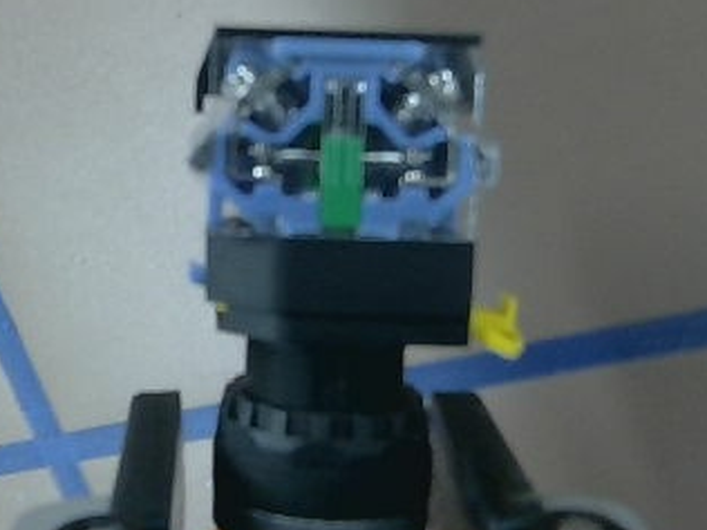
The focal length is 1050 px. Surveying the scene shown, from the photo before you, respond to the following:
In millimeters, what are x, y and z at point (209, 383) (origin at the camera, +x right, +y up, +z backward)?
(-38, -31, -276)

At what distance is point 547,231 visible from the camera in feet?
0.80

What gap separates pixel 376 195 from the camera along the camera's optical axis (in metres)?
0.13

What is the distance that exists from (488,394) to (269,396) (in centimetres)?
13.8

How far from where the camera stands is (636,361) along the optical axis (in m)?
0.25

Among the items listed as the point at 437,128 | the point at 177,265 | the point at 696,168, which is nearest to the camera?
the point at 437,128

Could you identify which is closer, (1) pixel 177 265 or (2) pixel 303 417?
(2) pixel 303 417

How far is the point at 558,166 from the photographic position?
0.777 feet

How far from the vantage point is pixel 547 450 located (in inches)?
10.56

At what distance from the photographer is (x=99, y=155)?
253 millimetres

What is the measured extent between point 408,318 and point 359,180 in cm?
1.8

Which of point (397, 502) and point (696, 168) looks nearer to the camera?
point (397, 502)

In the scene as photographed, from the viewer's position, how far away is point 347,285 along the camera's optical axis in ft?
0.42

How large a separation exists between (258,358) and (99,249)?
0.462 ft

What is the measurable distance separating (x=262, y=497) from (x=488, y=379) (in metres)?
0.14

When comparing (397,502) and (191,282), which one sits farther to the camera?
(191,282)

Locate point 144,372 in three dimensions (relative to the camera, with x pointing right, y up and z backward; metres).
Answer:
(-0.056, -0.029, -0.278)

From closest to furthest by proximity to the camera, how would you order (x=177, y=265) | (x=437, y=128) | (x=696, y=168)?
(x=437, y=128) < (x=696, y=168) < (x=177, y=265)

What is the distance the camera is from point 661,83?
0.742 ft

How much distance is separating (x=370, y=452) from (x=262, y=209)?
3.3 centimetres

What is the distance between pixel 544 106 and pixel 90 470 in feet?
0.53

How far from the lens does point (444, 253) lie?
128mm

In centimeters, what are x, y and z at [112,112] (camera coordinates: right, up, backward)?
(-5.8, 3.7, -24.8)
